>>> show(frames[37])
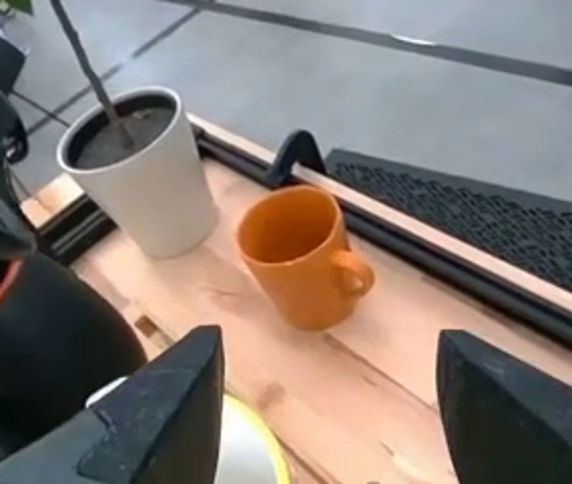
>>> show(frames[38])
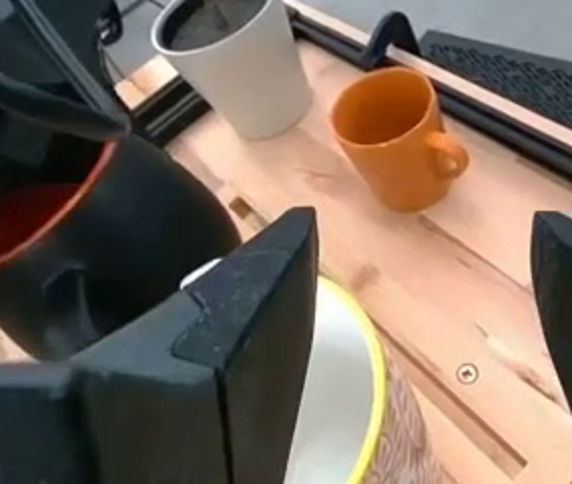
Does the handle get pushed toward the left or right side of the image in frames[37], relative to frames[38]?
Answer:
Left
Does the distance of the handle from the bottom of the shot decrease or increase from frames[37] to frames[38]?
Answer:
Increase
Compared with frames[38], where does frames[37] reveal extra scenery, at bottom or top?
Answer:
Top
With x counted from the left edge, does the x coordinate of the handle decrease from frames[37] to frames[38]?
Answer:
No
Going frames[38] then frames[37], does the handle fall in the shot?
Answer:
Yes
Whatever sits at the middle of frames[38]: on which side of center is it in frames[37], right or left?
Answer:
Left
